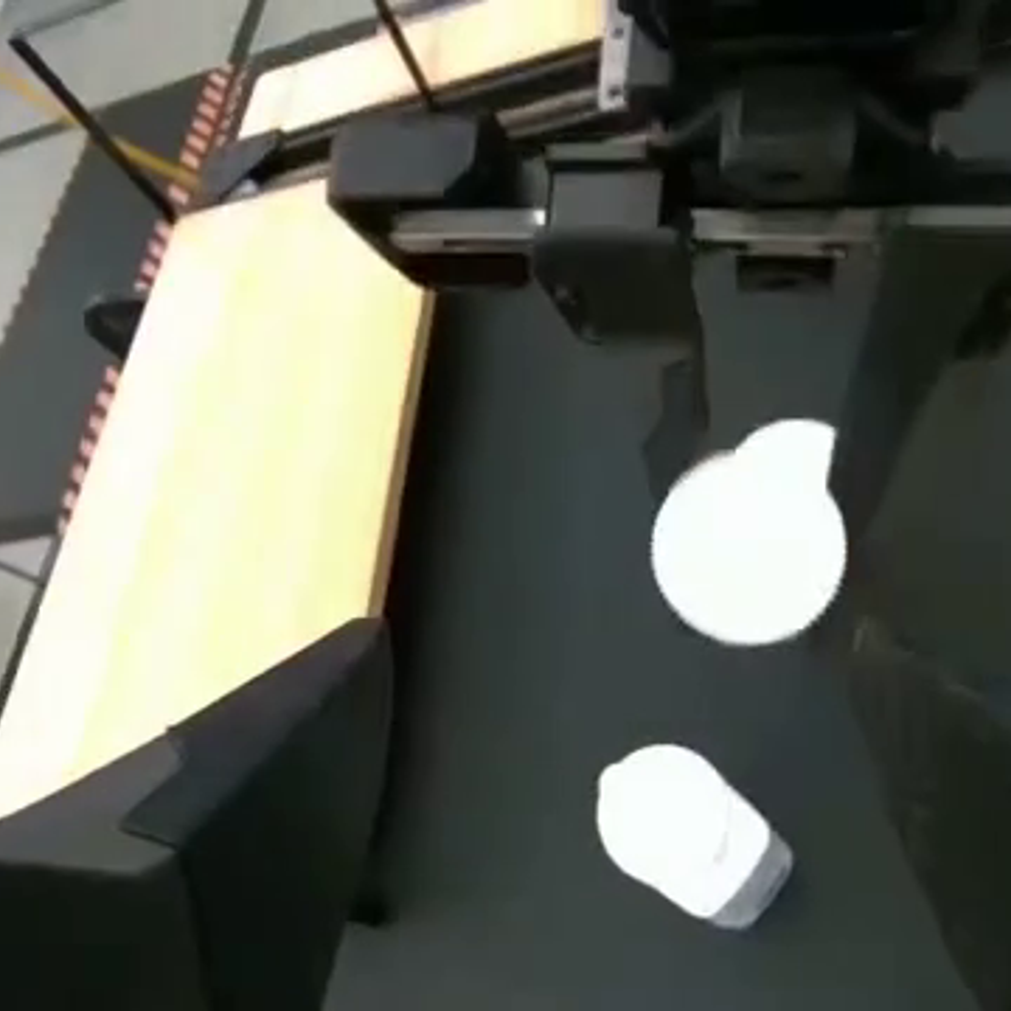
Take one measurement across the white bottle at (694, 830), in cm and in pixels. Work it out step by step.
Actual span: about 3.7 cm
Edges: (643, 882), (734, 791)
Span in pixels = sqrt((734 - 643)^2 + (882 - 791)^2) = 129 px
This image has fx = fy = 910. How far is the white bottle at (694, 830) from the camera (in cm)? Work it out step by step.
Distance = focal length * actual span / span in pixels = 910 * 3.7 / 129 = 26.1 cm
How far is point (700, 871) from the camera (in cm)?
25.8
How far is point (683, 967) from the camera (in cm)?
31.8
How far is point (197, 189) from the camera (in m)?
0.633
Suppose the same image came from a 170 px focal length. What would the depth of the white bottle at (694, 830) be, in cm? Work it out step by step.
Distance = focal length * actual span / span in pixels = 170 * 3.7 / 129 = 4.9 cm
